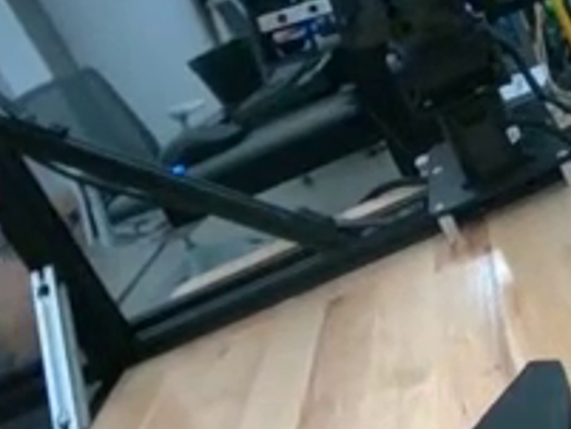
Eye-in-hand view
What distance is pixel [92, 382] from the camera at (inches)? Roughly 32.2 inches.
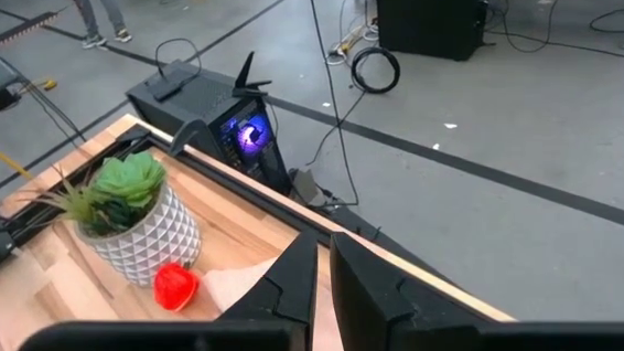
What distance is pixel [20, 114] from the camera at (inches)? Roughly 119.8 inches.
